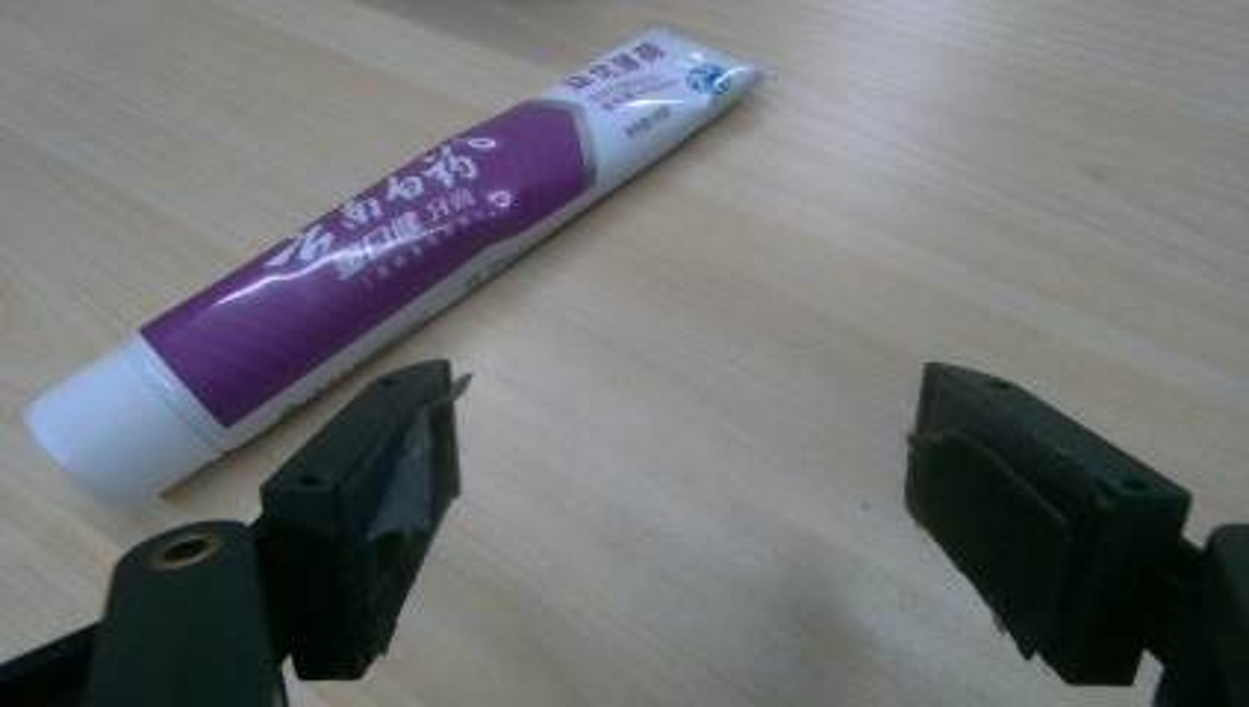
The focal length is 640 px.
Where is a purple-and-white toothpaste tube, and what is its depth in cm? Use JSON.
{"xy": [372, 266], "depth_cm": 13.8}
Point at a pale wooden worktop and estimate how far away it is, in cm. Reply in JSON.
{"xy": [888, 222], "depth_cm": 17.6}
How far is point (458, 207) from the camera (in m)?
0.148
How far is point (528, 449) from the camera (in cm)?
14.3
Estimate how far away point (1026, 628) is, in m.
0.071
